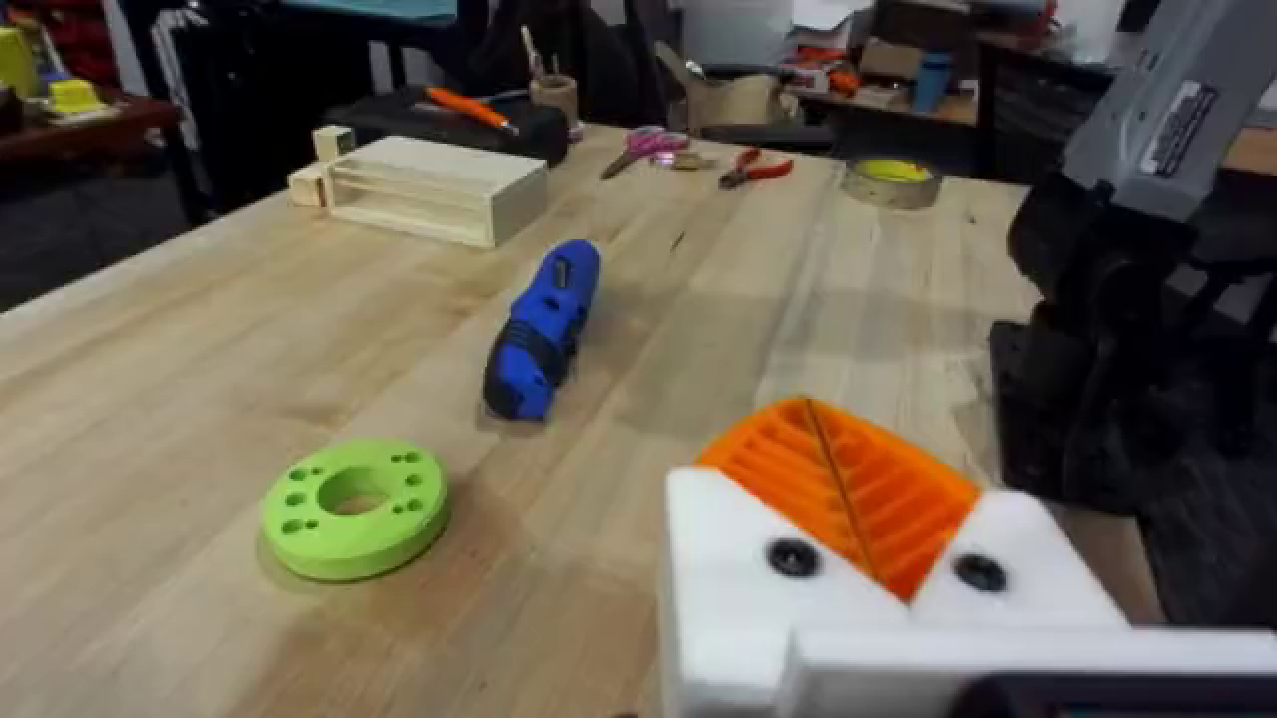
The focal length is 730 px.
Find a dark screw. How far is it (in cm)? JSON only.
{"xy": [791, 555], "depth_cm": 11.5}
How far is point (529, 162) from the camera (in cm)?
71.3
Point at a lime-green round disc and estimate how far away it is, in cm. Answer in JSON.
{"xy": [356, 499], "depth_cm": 38.6}
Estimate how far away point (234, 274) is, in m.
0.606
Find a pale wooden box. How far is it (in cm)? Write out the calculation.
Pixel: (449, 192)
Edge pixels: (326, 172), (543, 209)
Size in the image = √((543 - 326)² + (209 - 172)²) = 220 px
True size ≈ 21.1 cm
Depth = focal length · true size / size in the image = 730 · 21.1 / 220 = 70.0 cm
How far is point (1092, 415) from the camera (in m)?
0.420
